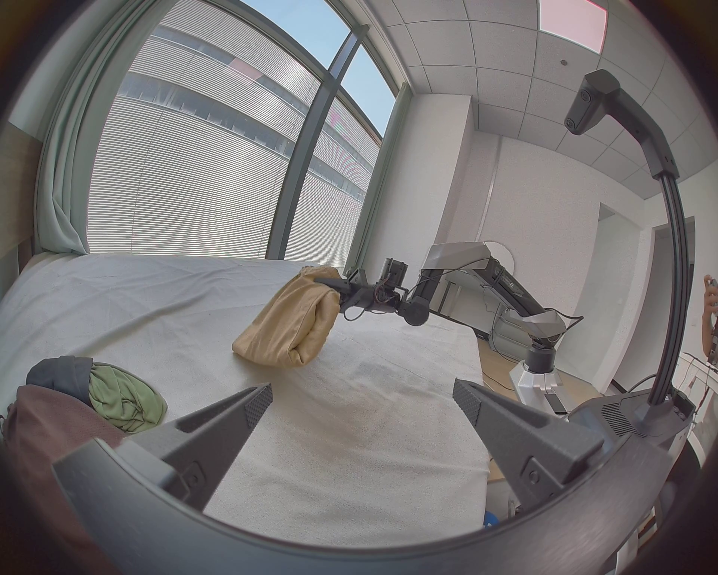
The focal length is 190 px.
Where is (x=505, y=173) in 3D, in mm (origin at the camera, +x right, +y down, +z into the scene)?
(2097, -1633, 2093)

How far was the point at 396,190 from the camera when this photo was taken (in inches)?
82.66

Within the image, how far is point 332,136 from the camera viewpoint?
4.920 feet

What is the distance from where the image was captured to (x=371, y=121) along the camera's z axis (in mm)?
1810

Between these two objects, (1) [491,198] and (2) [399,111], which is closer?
(2) [399,111]

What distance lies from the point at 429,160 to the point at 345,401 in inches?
96.27

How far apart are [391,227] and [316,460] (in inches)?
87.40

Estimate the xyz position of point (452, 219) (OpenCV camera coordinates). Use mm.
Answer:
(1302, -943, 2458)

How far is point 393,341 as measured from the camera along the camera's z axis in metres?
0.67

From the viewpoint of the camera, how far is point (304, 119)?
4.134 feet

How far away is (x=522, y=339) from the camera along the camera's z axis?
190.2cm

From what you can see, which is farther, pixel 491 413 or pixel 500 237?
pixel 500 237

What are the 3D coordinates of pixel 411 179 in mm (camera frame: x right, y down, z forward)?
(608, -1243, 2019)

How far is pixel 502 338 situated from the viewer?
202.8cm

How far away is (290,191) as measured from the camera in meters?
1.37

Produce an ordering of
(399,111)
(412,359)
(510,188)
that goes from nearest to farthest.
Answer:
(412,359) < (399,111) < (510,188)

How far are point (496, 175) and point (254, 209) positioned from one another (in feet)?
10.00

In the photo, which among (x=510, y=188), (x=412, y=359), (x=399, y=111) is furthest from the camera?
(x=510, y=188)

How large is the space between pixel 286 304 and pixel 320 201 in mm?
1597

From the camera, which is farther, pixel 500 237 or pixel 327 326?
pixel 500 237

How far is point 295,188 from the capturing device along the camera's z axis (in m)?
1.36

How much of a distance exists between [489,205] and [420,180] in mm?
1155

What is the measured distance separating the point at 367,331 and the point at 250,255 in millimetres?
1162
